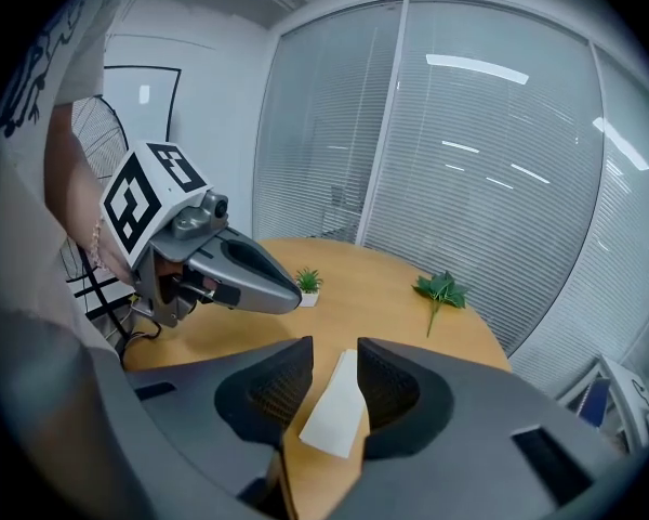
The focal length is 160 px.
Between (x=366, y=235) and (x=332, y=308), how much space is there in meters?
0.594

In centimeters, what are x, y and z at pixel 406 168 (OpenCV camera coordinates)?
(39.7, -44.9, 68.0)

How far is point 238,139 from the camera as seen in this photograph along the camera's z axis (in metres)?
1.166

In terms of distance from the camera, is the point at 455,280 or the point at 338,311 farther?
the point at 455,280

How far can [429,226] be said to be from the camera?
2.273 ft

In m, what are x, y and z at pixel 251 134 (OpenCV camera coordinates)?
(-0.670, -1.114, 1.188)

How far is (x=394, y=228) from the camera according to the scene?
796mm

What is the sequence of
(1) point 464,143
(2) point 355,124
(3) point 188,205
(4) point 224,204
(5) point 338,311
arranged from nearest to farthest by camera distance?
(3) point 188,205 → (4) point 224,204 → (5) point 338,311 → (1) point 464,143 → (2) point 355,124

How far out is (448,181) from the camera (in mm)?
588

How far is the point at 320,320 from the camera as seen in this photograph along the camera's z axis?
36.6 centimetres

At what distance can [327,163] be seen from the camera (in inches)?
35.75

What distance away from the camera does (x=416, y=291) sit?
53.6cm

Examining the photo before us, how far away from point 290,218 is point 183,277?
114.1 centimetres

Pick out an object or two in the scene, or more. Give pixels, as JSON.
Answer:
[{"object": "case", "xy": [336, 412]}]

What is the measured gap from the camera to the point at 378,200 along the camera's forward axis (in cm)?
80.8

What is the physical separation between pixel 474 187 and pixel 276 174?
1281 mm

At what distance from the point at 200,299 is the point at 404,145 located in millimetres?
941

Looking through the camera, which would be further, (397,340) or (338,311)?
(338,311)
